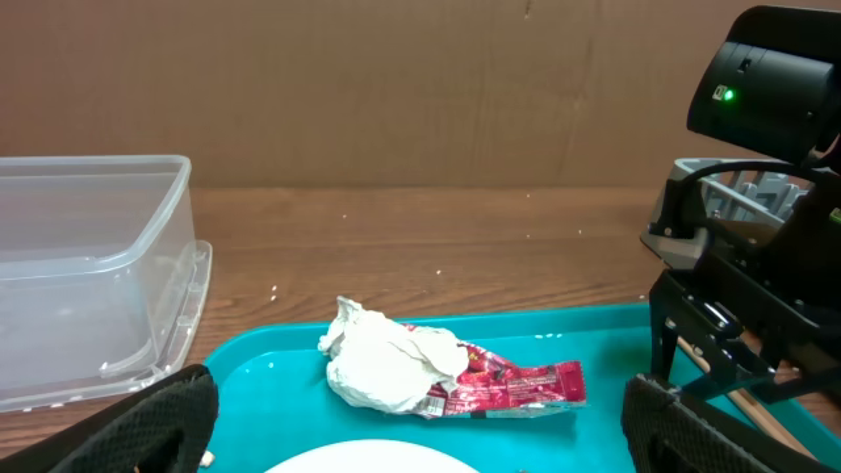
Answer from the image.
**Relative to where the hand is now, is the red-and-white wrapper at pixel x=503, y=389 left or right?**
Right.

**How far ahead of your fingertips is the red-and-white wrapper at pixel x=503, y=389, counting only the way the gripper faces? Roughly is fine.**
14 centimeters.

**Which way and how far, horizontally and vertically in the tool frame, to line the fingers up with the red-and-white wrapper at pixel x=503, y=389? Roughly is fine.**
5 centimeters to the right, 14 centimeters down.

